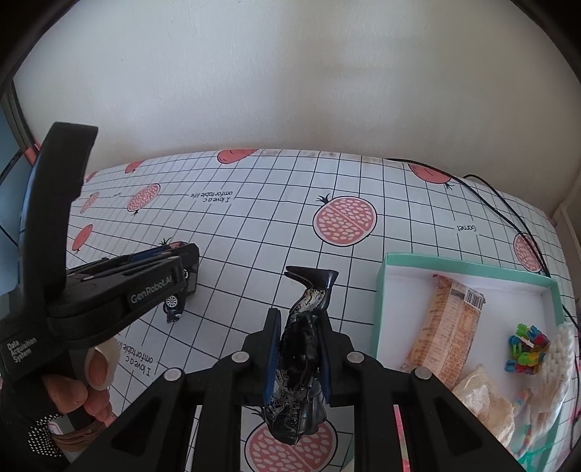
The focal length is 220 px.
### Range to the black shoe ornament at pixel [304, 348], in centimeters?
10

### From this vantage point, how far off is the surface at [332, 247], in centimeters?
20

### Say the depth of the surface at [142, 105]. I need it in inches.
13

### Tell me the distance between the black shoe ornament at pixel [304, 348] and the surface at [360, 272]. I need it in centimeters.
11

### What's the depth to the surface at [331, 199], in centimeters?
24

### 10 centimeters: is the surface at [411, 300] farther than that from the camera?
Yes.

